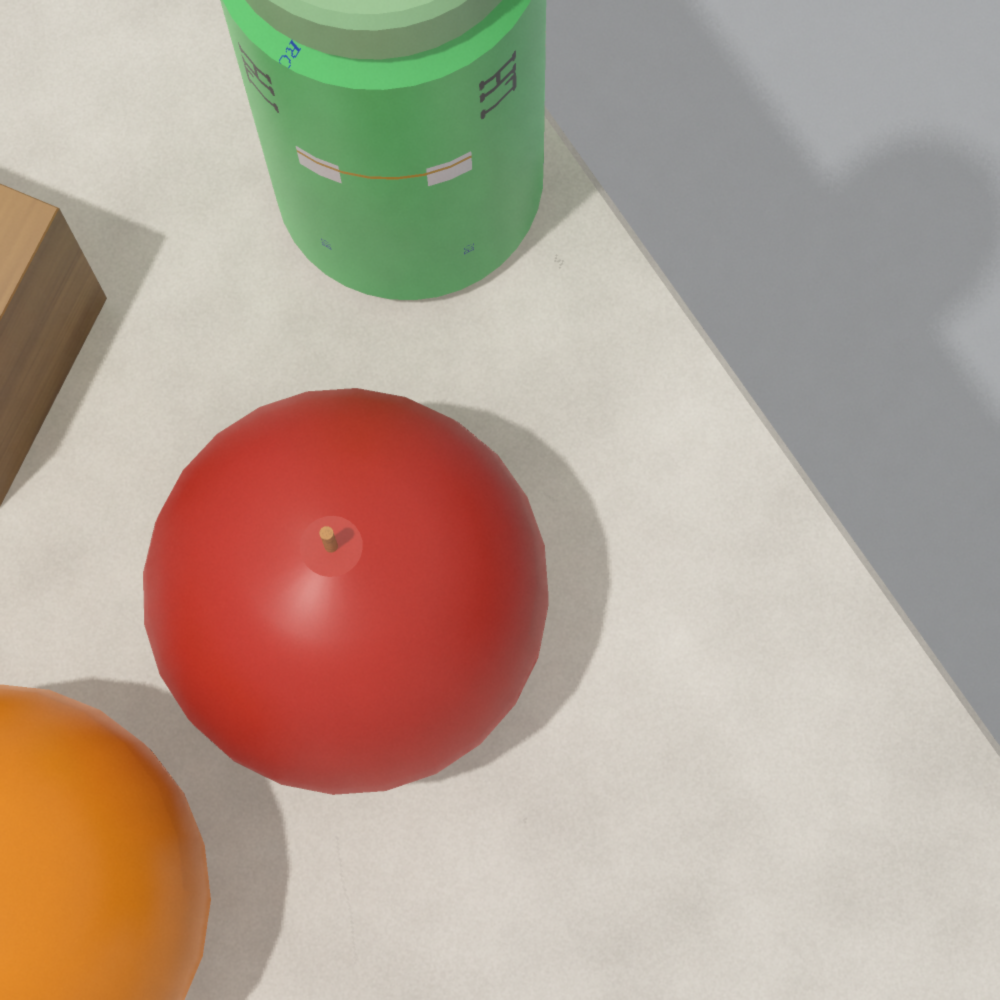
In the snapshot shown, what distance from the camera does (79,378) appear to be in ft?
1.65

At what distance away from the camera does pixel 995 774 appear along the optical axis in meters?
0.48

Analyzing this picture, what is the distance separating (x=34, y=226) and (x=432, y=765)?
0.14m

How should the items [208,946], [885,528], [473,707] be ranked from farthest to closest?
[885,528] > [208,946] > [473,707]

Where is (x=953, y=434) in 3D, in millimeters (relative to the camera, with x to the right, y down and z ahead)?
(234, -34, 1149)

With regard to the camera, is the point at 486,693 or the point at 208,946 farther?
the point at 208,946

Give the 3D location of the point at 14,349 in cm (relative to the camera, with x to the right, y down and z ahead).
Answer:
(-10.1, -3.1, 46.4)

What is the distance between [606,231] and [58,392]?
130 mm

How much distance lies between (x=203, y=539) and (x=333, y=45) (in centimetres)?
9.7

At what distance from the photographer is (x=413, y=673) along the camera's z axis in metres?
0.42

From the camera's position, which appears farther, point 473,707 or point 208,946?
point 208,946

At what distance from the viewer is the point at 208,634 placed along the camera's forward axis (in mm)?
420

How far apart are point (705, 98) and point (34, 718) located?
0.84 metres

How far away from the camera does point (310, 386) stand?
0.50 metres

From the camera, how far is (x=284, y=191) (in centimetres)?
47.1

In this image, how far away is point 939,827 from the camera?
1.558 ft

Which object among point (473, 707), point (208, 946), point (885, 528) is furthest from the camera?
point (885, 528)

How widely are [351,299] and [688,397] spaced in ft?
0.26

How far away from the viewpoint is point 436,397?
501 mm

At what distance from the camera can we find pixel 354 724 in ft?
1.37

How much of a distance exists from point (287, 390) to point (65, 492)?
0.05 m

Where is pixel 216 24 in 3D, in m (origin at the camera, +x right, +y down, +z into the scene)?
(-0.067, -0.112, 0.525)

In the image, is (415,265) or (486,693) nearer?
(486,693)
